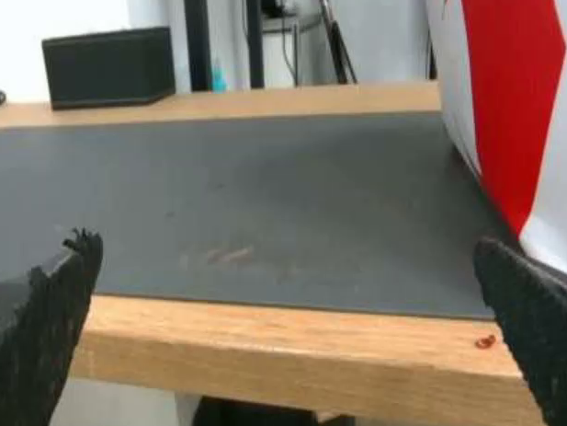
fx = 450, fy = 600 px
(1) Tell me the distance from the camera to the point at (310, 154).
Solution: ~456 millimeters
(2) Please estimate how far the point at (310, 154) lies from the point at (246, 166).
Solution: ~66 millimeters
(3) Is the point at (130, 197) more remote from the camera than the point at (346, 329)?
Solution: yes
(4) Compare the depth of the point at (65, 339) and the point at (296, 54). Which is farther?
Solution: the point at (296, 54)
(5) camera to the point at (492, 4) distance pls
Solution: ~217 millimeters
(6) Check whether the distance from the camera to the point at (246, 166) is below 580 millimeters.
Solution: yes
